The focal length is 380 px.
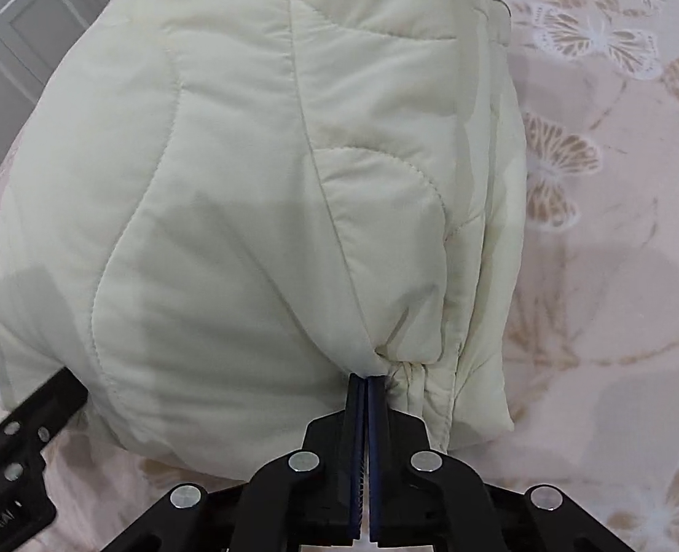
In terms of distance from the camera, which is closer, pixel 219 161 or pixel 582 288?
pixel 219 161

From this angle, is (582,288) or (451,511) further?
(582,288)

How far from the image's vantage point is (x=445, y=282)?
0.335ft

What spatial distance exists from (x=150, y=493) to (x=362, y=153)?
0.587 feet

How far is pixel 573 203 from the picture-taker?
5.84 inches

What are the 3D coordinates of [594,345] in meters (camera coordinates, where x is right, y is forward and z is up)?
(0.098, 0.122, -0.026)

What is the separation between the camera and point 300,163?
0.302 feet

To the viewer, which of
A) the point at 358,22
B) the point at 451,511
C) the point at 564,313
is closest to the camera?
the point at 451,511

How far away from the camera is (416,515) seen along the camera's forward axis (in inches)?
2.49

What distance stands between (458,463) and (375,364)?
0.04m

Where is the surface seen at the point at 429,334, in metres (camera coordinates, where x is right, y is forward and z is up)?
(0.024, 0.102, -0.016)

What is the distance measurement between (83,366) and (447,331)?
0.12 m

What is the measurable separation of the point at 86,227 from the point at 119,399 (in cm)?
5.6

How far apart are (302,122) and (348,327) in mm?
54

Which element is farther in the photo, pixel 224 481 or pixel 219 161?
pixel 224 481

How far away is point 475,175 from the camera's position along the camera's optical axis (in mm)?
103

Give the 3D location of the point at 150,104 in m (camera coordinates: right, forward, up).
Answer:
(-0.056, 0.093, 0.050)

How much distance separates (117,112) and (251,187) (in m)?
0.05

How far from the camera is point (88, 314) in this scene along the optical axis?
0.328 ft

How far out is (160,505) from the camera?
6.2 centimetres

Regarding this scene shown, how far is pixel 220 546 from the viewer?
63mm

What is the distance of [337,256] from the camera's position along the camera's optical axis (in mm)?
96

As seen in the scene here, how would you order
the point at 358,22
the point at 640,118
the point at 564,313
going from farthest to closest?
the point at 640,118 > the point at 564,313 > the point at 358,22
